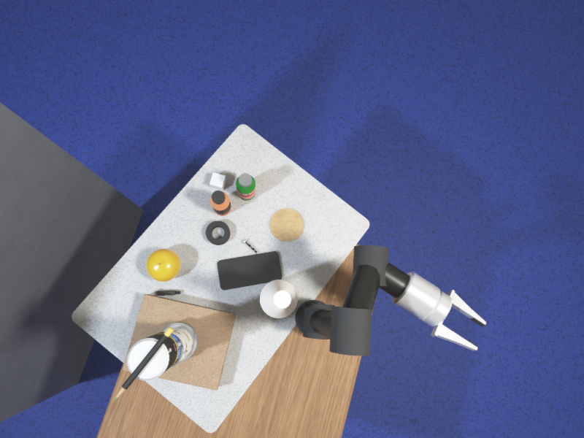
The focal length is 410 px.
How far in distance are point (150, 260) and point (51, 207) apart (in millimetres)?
343

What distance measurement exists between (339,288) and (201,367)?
1.228 feet

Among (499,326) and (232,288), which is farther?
(499,326)

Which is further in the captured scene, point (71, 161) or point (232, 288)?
point (71, 161)

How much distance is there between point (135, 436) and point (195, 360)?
0.22m

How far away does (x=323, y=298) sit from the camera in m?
1.02

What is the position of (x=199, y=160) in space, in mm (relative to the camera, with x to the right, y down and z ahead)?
(-407, -256, 1819)

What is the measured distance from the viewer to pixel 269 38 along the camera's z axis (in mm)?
1956

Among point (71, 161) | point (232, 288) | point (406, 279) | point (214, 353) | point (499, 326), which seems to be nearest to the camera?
point (406, 279)

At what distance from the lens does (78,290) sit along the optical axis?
136.6 centimetres

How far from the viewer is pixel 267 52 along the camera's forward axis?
1.94 metres

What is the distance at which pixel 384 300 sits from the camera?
1.78 metres

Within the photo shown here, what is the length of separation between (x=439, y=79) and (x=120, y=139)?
1.51 metres

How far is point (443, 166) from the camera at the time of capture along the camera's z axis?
6.268ft

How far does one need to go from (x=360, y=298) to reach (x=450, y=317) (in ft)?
4.14

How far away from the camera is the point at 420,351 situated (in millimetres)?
1749

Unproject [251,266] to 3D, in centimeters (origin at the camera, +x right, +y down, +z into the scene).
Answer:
(-9.9, 11.7, 100.8)

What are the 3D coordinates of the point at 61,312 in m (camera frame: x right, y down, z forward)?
(-0.722, 0.294, 1.293)

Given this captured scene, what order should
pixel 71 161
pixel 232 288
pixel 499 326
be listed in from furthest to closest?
pixel 499 326 > pixel 71 161 > pixel 232 288

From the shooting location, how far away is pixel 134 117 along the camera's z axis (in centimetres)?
183.0

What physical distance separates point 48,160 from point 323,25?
1.48m

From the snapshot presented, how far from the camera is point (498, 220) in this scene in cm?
188.6
